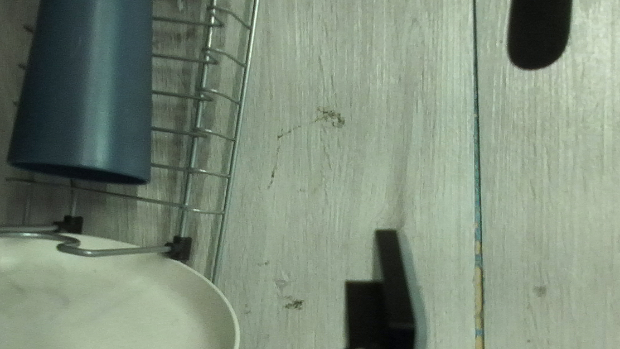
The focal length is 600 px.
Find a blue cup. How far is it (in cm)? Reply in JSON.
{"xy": [86, 80], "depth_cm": 36.7}
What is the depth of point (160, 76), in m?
0.45
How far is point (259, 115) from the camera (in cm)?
44.4
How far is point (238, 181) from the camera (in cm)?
44.9
